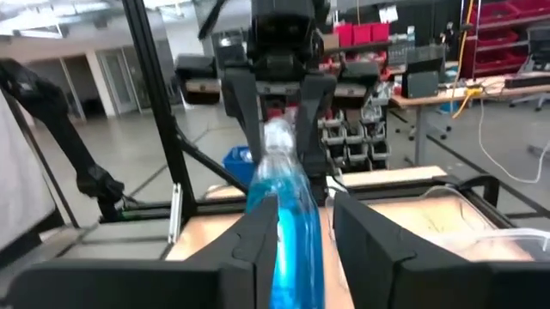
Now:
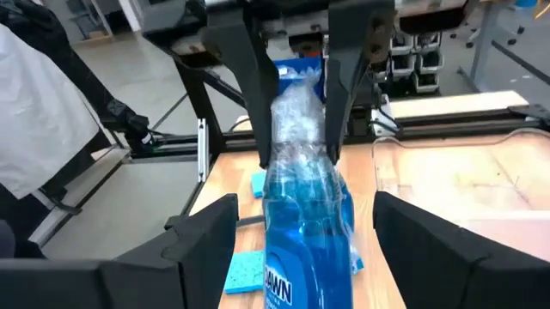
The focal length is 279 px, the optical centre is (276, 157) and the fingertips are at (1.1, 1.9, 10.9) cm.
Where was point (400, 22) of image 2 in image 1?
[333, 98]
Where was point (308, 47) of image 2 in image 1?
[276, 104]
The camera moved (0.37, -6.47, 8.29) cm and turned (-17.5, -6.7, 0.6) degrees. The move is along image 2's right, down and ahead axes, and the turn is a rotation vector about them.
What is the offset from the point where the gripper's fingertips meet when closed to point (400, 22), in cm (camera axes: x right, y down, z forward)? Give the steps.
Same point in image 1: (333, 98)
Lens distortion: small
Corrected for the turn = (333, 98) rotated by (17.5, 6.7, -0.6) degrees = (377, -5)
Disparity in y = -5 - 22 = -27 px
Pixels from centre = -5 - 157 = -162 px
Depth = (focal length * move down - pixels from centre * move ahead) / disparity = (279 * (-6.47) - (-162) * 8.29) / (-27) = (-1805.13 - (-1342.98)) / (-27) = -462.15 / (-27) = 17.1 cm
Right of the camera = (x - centre x) * depth / focal length = (400 - 276) * 17.1 / 279 = 7.6 cm
Down from the camera = (y - centre y) * depth / focal length = (22 - 157) * 17.1 / 279 = -8.3 cm
From the fingertips = (right, down, depth) - fingertips = (7.6, -8.3, 17.1) - (1.1, 1.9, 10.9) = (6.5, -10.2, 6.2) cm
Between the fingers? no
